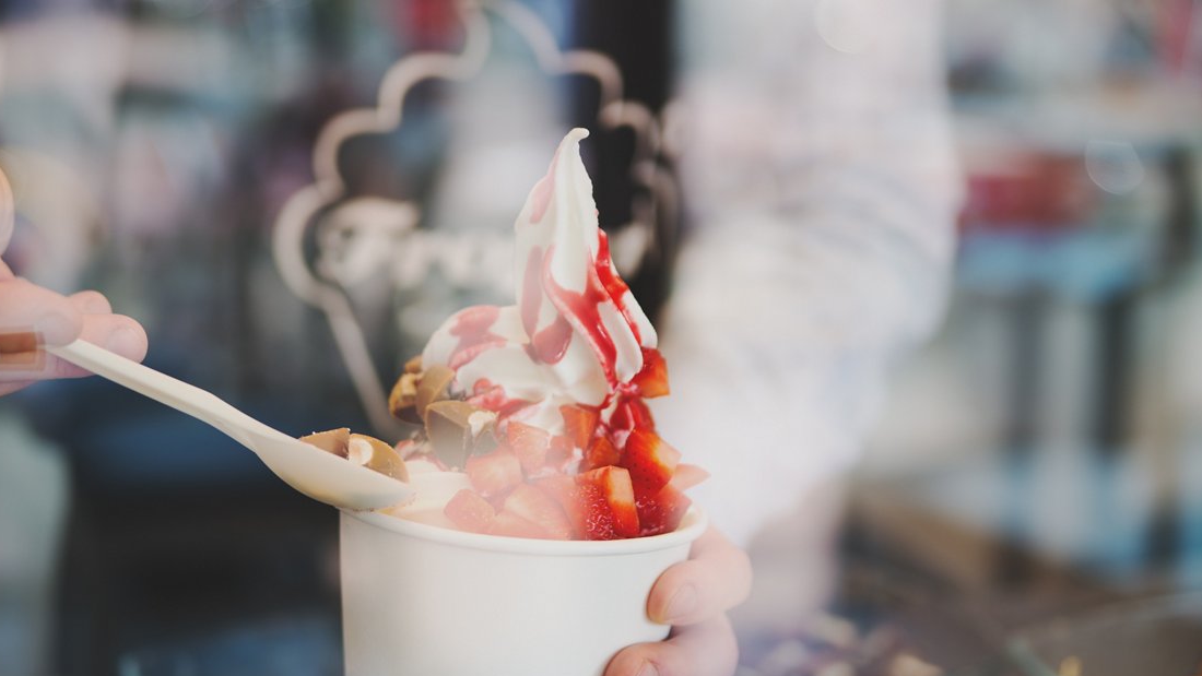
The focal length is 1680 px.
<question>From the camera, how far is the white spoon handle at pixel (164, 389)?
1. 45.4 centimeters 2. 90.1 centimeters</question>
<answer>1</answer>
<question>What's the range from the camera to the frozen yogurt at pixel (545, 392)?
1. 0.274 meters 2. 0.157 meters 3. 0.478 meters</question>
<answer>3</answer>
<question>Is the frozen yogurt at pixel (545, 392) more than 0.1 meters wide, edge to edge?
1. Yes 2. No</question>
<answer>2</answer>
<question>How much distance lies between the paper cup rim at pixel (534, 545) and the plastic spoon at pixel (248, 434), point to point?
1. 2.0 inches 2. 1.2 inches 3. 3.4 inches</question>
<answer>3</answer>
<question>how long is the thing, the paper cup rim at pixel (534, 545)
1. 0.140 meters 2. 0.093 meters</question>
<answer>2</answer>
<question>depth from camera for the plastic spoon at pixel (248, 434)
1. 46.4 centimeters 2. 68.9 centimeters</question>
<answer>1</answer>
